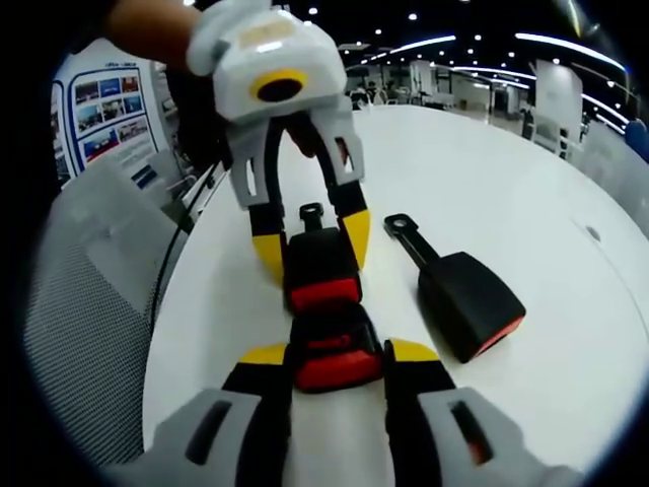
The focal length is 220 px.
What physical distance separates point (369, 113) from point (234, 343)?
1.175 meters

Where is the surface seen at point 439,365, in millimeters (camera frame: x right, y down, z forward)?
(45, 48, 71)

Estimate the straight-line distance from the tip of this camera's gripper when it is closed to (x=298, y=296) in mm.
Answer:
41

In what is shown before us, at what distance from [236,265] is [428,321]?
17.6 centimetres

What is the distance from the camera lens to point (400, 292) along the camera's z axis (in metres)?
0.150

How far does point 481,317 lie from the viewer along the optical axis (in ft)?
0.307

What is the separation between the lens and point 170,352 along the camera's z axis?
4.96 inches

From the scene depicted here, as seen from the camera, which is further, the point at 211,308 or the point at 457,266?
the point at 211,308

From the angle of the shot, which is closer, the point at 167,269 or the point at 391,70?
the point at 167,269

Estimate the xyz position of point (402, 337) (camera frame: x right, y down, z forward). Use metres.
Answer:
(0.045, 0.056, 0.124)

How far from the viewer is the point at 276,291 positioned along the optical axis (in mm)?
167

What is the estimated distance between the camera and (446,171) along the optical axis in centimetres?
29.9

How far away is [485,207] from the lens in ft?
0.708

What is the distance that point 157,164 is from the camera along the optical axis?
121.7cm

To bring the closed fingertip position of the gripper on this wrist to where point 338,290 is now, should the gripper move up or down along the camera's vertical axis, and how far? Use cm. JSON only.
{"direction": "up", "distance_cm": 3.7}

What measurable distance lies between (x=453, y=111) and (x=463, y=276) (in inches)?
243.36

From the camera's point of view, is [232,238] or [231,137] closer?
[231,137]

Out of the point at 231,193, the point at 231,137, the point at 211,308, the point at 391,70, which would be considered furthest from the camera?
the point at 391,70

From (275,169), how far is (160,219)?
21.6 centimetres

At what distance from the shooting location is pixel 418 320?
0.429 ft

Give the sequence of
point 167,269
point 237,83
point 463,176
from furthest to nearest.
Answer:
point 463,176 → point 167,269 → point 237,83

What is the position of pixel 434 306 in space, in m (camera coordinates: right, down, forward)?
(0.067, 0.037, 0.125)

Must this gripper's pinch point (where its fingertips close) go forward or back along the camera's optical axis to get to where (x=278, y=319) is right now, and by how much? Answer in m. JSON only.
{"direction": "forward", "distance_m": 0.022}

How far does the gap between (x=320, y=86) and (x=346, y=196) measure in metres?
0.079

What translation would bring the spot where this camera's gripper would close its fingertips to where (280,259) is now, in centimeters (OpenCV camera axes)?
(-4.2, -5.5, 2.9)

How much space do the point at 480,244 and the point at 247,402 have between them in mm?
216

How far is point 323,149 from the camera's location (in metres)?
0.140
